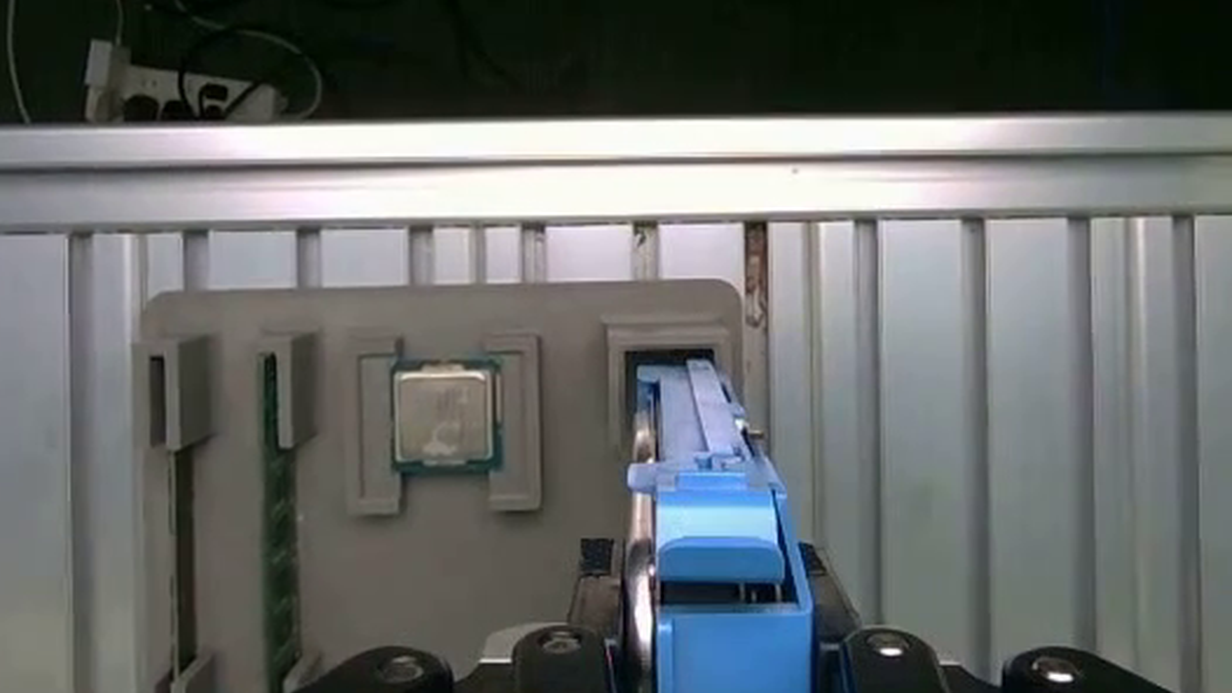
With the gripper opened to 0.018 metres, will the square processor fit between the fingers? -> No.
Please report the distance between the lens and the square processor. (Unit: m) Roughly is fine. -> It's 0.31 metres away.
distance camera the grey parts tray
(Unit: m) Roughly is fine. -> The depth is 0.32 metres.
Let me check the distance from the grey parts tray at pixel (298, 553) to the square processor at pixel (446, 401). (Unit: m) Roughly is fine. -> approx 0.08 metres
